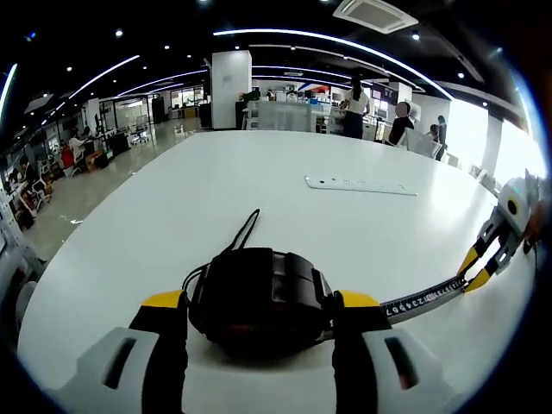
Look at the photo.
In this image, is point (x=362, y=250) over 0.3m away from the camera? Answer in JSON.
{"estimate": false}

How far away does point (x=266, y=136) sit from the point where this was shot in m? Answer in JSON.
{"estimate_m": 0.697}

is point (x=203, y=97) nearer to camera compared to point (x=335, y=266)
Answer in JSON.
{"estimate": false}

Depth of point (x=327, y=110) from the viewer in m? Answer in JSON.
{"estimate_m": 3.411}

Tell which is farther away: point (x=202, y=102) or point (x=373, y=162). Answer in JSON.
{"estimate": "point (x=202, y=102)"}

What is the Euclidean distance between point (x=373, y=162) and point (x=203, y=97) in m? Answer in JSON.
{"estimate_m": 6.248}

